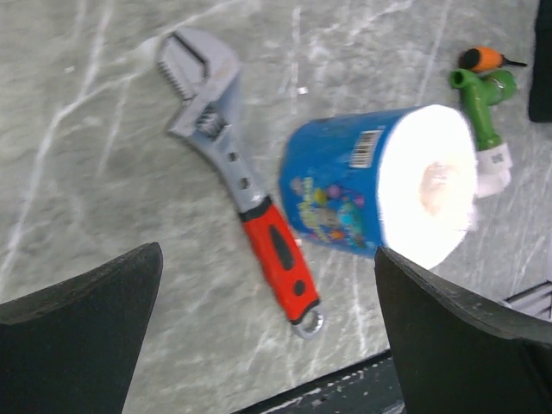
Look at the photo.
If a scanner read the photo column by column starting from the right, which would it reach first: the red-handled wrench @ (235, 181) or the blue-wrapped roll @ (374, 194)?
The blue-wrapped roll.
Suppose the red-handled wrench @ (235, 181) is dragged straight away from the blue-wrapped roll @ (374, 194). Which way does it move in the camera's view, left or right?
Left.
